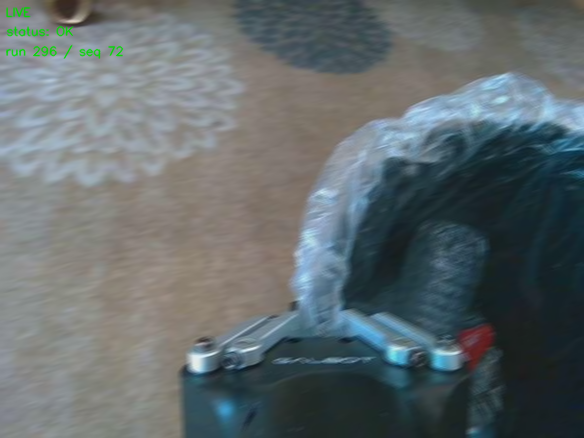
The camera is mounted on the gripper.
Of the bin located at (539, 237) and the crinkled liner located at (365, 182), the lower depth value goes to the crinkled liner.
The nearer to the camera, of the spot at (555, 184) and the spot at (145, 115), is the spot at (555, 184).
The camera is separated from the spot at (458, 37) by 931 mm.
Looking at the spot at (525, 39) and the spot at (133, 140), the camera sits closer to the spot at (133, 140).
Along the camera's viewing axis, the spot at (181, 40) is 705 mm out.
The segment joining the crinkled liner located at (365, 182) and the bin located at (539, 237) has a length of 138 mm.
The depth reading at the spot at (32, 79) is 583 mm.
